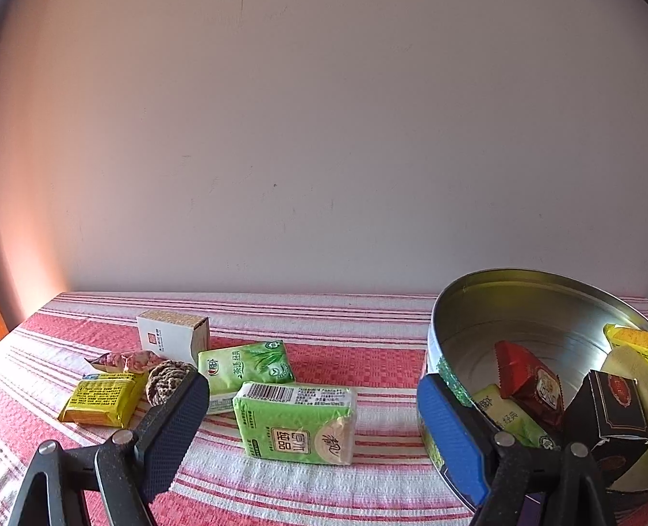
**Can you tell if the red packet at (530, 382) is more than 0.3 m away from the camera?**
No.

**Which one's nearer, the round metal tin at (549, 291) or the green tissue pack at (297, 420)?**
The green tissue pack.

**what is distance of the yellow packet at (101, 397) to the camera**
0.169 m.

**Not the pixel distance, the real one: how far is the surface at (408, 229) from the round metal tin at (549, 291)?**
0.185 m.

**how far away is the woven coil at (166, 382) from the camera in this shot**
0.171 m.

